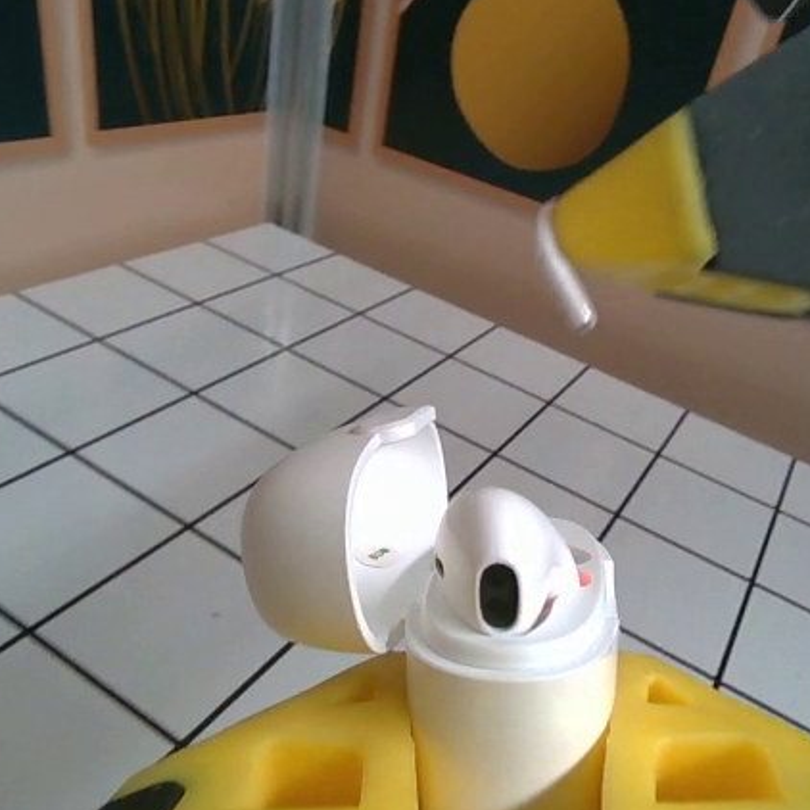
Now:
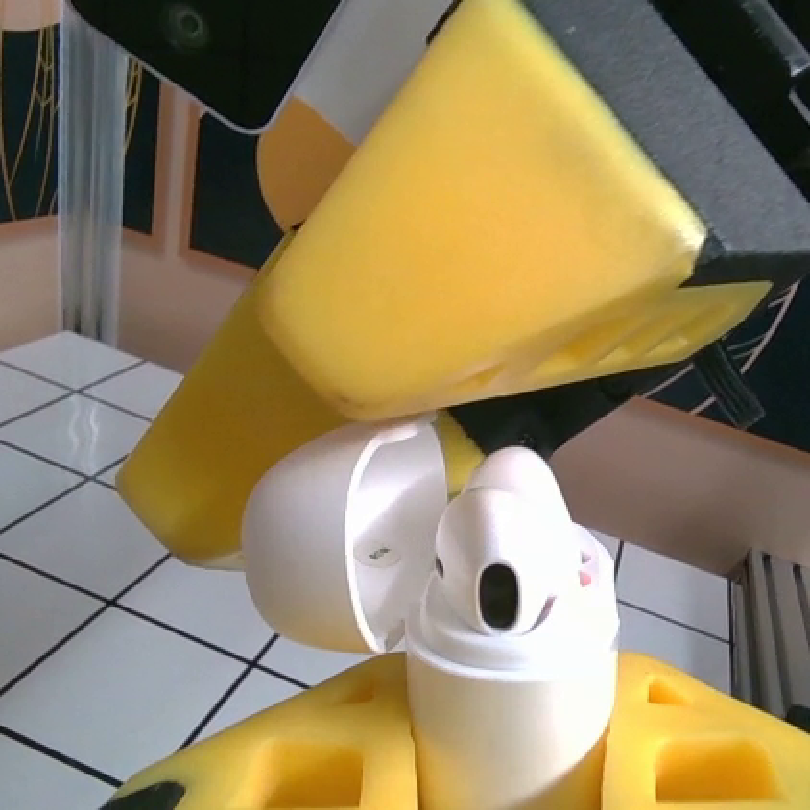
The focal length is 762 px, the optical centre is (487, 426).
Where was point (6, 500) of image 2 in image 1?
[216, 359]
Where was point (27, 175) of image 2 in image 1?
[245, 71]
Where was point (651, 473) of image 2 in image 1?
out of view
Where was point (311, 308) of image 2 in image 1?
moved
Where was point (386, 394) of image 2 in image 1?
moved
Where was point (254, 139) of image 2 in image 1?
[450, 33]
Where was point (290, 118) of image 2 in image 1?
[487, 10]
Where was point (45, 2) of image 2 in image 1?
out of view
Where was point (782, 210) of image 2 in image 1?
moved
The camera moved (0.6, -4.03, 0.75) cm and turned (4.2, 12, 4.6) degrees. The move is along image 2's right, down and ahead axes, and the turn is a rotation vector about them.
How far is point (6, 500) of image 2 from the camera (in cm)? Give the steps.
Same point in image 1: (216, 359)
Lens distortion: small
Corrected for the turn = (216, 359) rotated by (-4.2, -12, -4.6) degrees = (17, 442)
Parallax in y = 442 - 500 = -58 px
Pixels from centre = 442 - 426 = 16 px
Depth = (focal length * move down - pixels from centre * move ahead) / parallax = (762 * (-4.03) - 16 * 0.75) / (-58) = (-3070.86 - 12) / (-58) = -3082.86 / (-58) = 53.2 cm
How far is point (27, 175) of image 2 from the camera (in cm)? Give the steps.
Same point in image 1: (245, 71)
Lens distortion: small
Corrected for the turn = (245, 71) rotated by (-4.2, -12, -4.6) degrees = (37, 134)
Parallax in y = 134 - 175 = -41 px
Pixels from centre = 134 - 426 = -292 px
Depth = (focal length * move down - pixels from centre * move ahead) / parallax = (762 * (-4.03) - (-292) * 0.75) / (-41) = (-3070.86 - (-219)) / (-41) = -2851.86 / (-41) = 69.6 cm
